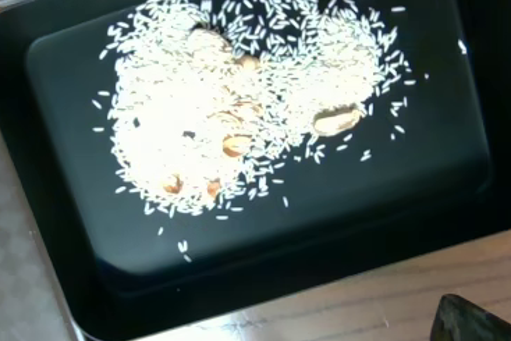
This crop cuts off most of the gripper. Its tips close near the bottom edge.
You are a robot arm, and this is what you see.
Estimate depth: the black tray located at (453, 184). I need it in cm. Format: JSON
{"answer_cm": 27.4}

Sideways distance, fingertips to the black tray located at (453, 184)? I need it in cm. Format: JSON Count right as positive.
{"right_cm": 15.1}

